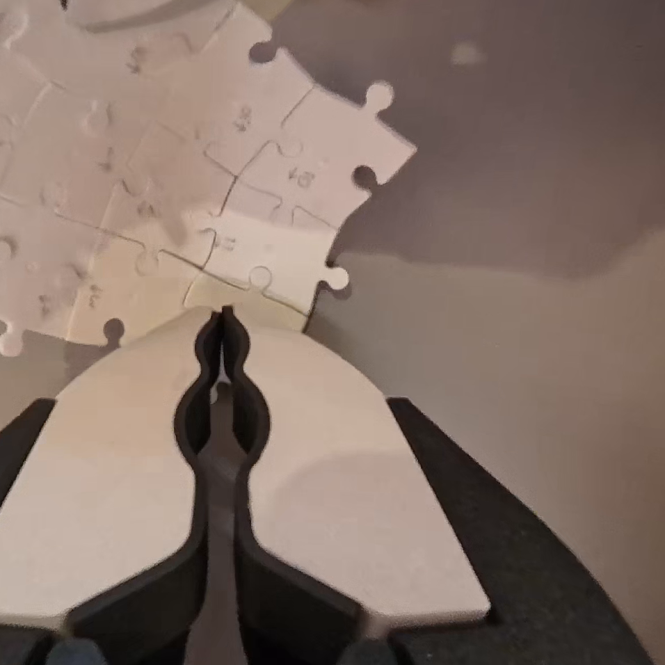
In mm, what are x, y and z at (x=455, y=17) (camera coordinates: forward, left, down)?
(153, -28, -79)

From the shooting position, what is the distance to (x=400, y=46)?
5.95 inches

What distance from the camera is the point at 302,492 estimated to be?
7.8 centimetres

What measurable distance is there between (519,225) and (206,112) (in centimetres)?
8.3

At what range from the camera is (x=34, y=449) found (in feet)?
0.253

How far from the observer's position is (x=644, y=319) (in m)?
0.158

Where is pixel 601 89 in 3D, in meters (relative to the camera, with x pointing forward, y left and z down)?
(0.157, -0.063, -0.060)

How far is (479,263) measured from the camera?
0.504 ft

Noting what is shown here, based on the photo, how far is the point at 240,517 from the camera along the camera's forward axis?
7.3 centimetres

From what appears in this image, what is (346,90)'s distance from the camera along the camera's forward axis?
0.150 m

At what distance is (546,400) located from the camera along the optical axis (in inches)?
6.12

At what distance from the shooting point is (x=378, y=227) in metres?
0.151

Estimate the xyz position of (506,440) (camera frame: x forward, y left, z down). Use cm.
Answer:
(15.4, -4.2, 2.8)
